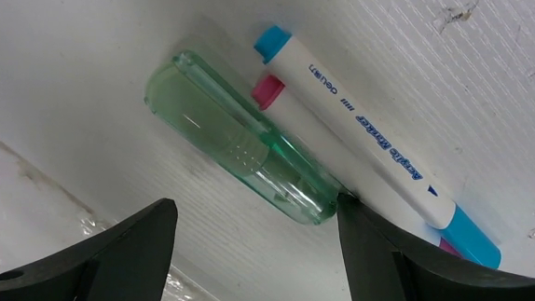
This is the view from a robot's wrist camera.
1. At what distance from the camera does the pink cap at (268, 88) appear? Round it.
That's 12 centimetres.
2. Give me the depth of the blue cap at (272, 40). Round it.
12 centimetres from the camera.
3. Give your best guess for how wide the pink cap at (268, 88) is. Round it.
Somewhere near 1 centimetre.
